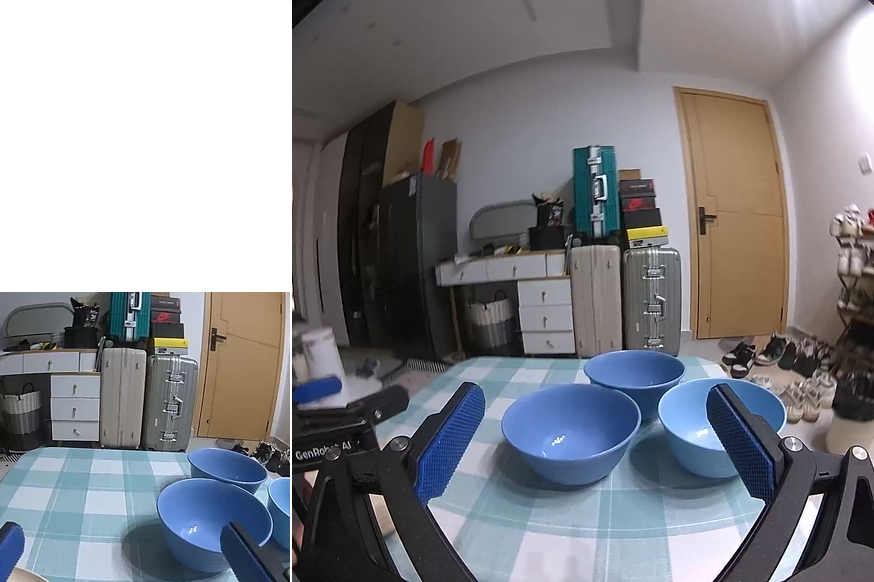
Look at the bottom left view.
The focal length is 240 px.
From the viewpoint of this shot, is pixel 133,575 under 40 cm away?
yep

